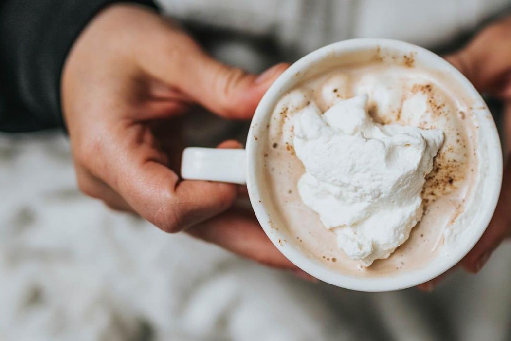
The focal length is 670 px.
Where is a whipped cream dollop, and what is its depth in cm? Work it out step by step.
Position in the image: (363, 175)
Edges: (331, 107), (396, 247)
Size in the image = √((396 - 331)² + (247 - 107)²) = 154 px
Physical size ≈ 5.5 cm
Depth = focal length · physical size / size in the image = 670 · 5.5 / 154 = 23.9 cm
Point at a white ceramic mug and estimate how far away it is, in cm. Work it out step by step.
Position in the image: (258, 144)
Edges: (187, 149), (499, 178)
Size in the image = √((499 - 187)² + (178 - 149)²) = 313 px
Physical size ≈ 11.6 cm
Depth = focal length · physical size / size in the image = 670 · 11.6 / 313 = 24.8 cm
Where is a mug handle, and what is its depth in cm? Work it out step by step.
Position in the image: (214, 165)
Edges: (181, 162), (245, 166)
Size in the image = √((245 - 181)² + (166 - 162)²) = 64 px
Physical size ≈ 2.3 cm
Depth = focal length · physical size / size in the image = 670 · 2.3 / 64 = 24.1 cm
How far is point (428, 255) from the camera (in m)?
0.256
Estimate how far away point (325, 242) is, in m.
0.257
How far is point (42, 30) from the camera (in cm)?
32.0
